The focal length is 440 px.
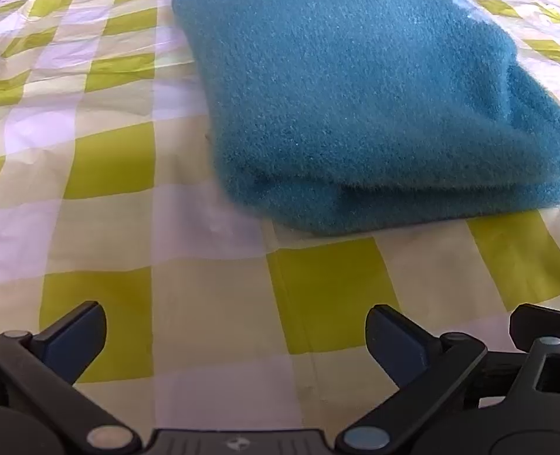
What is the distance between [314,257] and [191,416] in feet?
0.296

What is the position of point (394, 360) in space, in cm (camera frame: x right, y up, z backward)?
(3.3, -3.7, -11.7)

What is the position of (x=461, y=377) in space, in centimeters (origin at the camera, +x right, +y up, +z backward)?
(3.7, -3.0, -7.9)

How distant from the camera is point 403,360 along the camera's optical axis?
11.1 centimetres

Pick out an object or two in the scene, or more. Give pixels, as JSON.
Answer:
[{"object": "fuzzy teal garment", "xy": [362, 80]}]

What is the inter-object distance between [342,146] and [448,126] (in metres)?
0.069

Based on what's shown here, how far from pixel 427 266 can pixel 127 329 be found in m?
0.139

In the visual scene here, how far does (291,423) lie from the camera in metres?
0.154

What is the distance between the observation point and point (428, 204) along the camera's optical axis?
21.4 cm

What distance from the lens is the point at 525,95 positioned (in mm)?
249

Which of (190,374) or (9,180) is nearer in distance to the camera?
(190,374)

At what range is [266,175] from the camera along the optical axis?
0.204 metres

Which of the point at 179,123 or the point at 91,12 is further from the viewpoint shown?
the point at 91,12

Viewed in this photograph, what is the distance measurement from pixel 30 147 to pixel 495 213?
0.941 feet

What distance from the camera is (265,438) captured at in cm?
6.2

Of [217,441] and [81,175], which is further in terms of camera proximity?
[81,175]

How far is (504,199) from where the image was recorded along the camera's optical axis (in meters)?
0.217

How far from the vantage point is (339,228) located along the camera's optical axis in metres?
0.209
